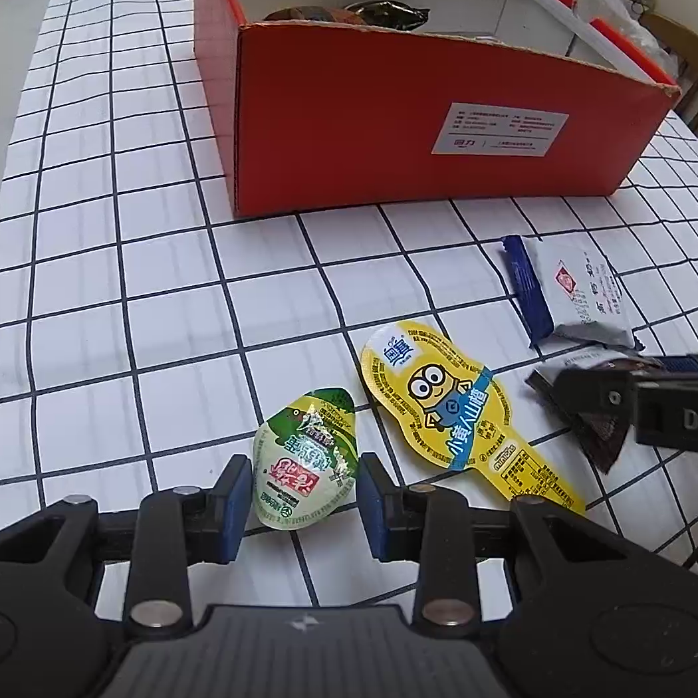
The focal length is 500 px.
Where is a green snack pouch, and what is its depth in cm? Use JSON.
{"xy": [304, 467], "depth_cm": 15.0}
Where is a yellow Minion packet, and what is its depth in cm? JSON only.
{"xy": [461, 413], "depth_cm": 20.1}
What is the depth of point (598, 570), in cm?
6.2
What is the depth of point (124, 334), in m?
0.21
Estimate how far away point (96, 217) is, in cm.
24.9
